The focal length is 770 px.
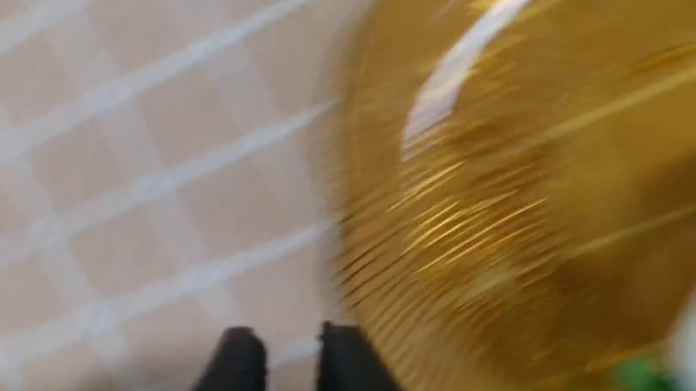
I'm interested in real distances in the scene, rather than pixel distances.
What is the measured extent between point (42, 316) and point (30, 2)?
128 mm

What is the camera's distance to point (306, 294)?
0.29 m

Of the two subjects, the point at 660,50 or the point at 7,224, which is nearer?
the point at 660,50

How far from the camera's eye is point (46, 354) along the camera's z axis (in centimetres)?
31.3

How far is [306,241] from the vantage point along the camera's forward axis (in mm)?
291

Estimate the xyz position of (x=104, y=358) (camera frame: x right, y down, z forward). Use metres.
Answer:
(-0.099, 0.067, 0.309)

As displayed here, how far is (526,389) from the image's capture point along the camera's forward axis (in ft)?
0.92

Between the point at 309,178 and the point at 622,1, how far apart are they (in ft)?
0.40

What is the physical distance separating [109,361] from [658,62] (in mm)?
232

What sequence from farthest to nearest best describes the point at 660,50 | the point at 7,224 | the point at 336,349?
the point at 7,224
the point at 660,50
the point at 336,349

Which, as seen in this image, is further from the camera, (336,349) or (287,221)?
(287,221)

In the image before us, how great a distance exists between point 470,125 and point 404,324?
75mm

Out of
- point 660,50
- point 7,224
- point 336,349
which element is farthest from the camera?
point 7,224

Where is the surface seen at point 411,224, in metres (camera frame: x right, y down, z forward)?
(0.023, 0.010, 0.281)

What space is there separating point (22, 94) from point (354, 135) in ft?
0.45

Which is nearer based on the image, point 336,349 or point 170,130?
point 336,349

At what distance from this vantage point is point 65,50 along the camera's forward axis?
0.30 m

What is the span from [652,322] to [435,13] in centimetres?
12.9

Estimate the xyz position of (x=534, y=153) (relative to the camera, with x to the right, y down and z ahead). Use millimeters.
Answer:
(64, -15, 275)

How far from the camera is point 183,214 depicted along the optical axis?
11.72 inches

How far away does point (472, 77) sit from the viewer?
0.27m

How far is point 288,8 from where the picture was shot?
0.926 feet

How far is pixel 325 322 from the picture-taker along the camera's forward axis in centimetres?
29.3
